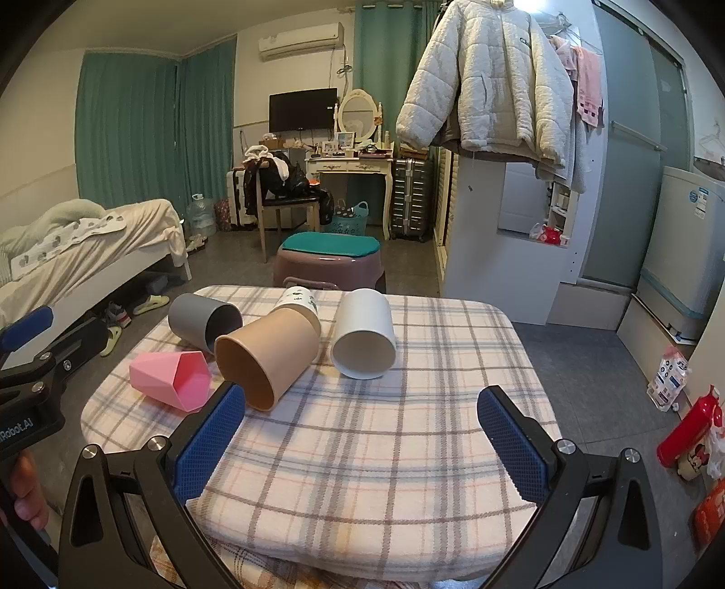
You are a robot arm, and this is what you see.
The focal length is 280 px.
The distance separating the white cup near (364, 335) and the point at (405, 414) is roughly 9.4 centimetres.
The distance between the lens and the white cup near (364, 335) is 28.9 centimetres.
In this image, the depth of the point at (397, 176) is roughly 212.4 centimetres.
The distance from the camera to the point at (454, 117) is 79.4 centimetres.
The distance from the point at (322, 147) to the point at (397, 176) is 80.9 centimetres.
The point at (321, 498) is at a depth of 19.0 centimetres.
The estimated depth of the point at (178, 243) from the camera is 147.3 centimetres.
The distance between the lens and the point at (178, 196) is 298.8 centimetres.
